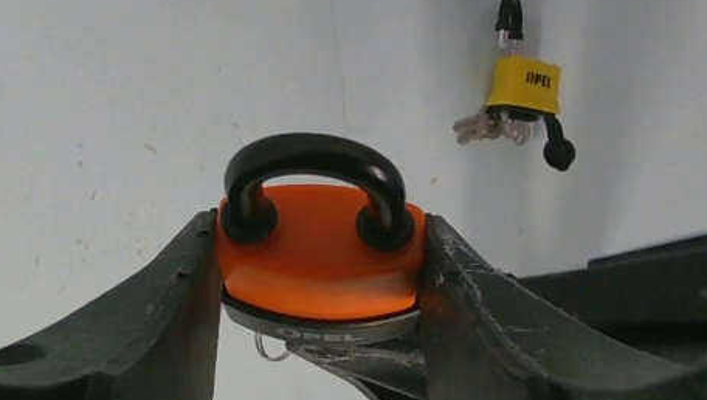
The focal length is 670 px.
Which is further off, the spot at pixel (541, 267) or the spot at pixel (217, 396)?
The spot at pixel (541, 267).
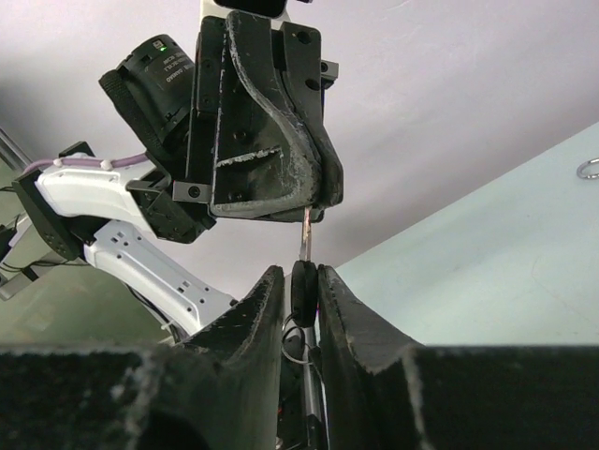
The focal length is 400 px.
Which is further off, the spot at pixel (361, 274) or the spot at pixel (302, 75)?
The spot at pixel (361, 274).
